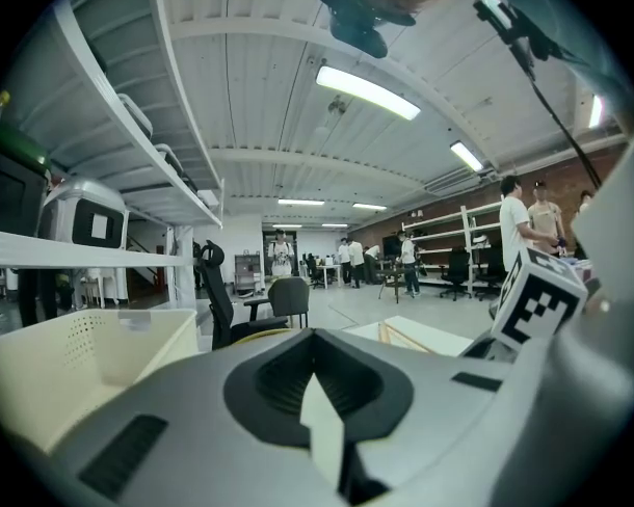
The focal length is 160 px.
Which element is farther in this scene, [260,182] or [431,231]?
[431,231]

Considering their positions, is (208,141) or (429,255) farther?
(429,255)

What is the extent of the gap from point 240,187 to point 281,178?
3.555ft

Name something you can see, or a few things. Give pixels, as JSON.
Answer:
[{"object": "container wall", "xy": [76, 359]}]

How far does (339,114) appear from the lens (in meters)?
1.313

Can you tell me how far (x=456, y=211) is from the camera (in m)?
3.293

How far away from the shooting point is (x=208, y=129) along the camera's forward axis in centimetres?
157.9

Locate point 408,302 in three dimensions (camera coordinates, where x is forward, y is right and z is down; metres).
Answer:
(2.772, 1.810, 0.975)

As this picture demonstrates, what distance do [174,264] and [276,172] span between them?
3.008 meters

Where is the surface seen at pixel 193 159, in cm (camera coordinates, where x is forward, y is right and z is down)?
(95.3, -99.0, -76.0)

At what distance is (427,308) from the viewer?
2.355 m

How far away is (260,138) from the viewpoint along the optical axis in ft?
6.591

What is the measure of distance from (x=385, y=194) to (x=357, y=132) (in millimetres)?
2701

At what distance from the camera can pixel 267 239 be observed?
16.192 feet

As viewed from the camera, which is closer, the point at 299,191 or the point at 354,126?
the point at 354,126

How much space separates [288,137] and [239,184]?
72.45 inches

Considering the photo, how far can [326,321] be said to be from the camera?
2.328m

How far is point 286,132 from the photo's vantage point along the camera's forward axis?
6.433ft
